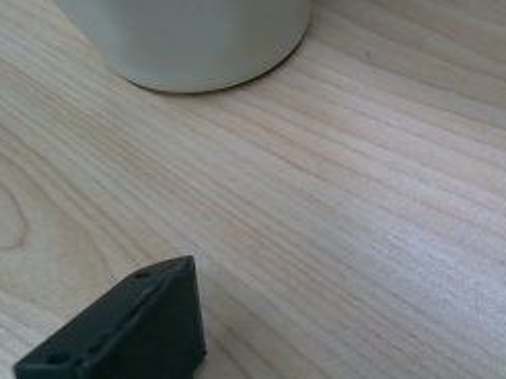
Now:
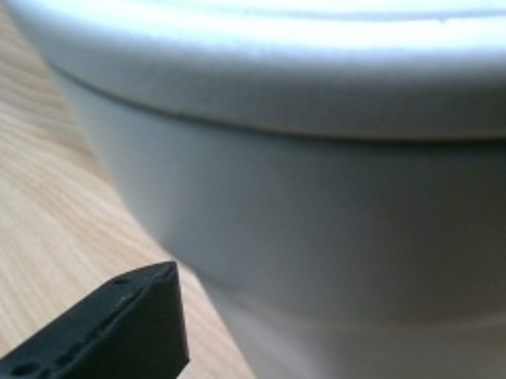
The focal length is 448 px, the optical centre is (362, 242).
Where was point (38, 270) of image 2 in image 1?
out of view
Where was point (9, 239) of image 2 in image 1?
out of view
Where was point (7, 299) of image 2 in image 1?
out of view
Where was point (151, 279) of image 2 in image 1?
on the gripper
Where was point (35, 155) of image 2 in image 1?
out of view
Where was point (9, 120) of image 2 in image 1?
out of view
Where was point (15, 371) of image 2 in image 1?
on the gripper
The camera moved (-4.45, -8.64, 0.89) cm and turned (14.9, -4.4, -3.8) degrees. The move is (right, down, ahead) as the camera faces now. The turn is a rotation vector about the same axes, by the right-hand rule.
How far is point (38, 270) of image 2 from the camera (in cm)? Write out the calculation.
Match in image 1: out of view, so can't triangulate
Estimated depth ≈ 19.7 cm
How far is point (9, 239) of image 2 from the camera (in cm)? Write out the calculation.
Match in image 1: out of view, so can't triangulate
Estimated depth ≈ 21.1 cm
